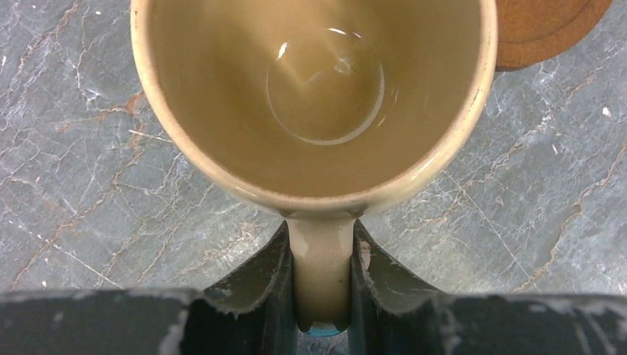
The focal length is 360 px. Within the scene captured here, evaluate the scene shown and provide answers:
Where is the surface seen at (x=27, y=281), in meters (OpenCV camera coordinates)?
(-0.146, 0.053, 0.189)

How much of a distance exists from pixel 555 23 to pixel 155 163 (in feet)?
0.679

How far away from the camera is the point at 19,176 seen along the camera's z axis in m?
0.183

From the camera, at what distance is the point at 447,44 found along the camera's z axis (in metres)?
0.098

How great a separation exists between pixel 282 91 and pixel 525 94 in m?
0.125

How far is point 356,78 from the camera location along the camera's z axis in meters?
0.156

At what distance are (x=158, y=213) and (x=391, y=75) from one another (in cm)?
13.2

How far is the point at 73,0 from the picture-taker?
0.174m

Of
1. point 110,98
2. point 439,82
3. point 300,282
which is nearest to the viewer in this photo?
point 300,282

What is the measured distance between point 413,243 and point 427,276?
0.020 m

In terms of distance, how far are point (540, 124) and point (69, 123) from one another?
237 millimetres

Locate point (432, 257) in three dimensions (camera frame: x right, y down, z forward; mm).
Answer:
(63, 42, 189)

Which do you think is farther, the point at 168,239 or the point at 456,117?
the point at 168,239

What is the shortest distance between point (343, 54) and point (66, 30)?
0.134 m

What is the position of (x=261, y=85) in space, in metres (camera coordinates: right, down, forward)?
(-0.021, -0.038, 0.152)

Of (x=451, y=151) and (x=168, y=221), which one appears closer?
(x=451, y=151)

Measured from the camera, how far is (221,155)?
0.091 metres

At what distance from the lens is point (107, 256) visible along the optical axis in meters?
0.188

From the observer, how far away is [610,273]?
191 millimetres

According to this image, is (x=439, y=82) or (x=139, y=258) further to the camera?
(x=139, y=258)

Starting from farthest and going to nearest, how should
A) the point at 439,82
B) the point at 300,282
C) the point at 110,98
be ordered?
the point at 110,98
the point at 439,82
the point at 300,282

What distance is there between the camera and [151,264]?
189 millimetres

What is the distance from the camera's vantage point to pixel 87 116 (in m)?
0.180
